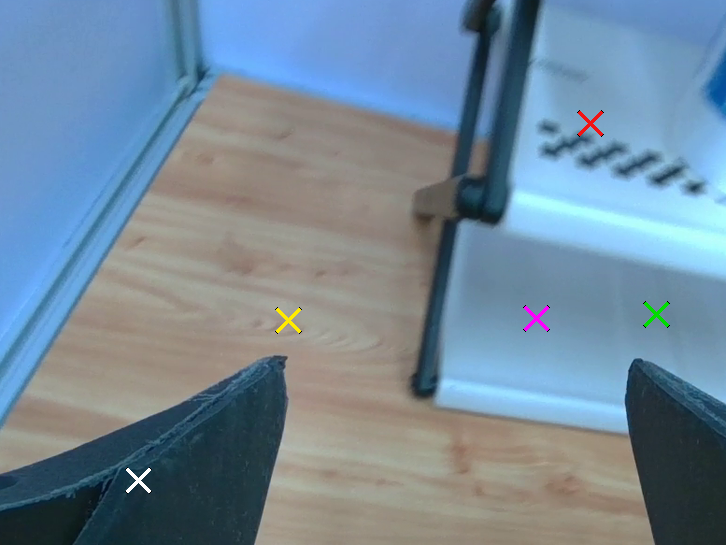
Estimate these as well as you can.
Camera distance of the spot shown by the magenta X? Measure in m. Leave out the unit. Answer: 0.54
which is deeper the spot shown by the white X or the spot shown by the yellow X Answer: spot shown by the yellow X
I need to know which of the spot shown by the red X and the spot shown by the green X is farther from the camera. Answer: spot shown by the green X
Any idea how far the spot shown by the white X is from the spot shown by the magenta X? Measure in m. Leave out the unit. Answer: 0.49
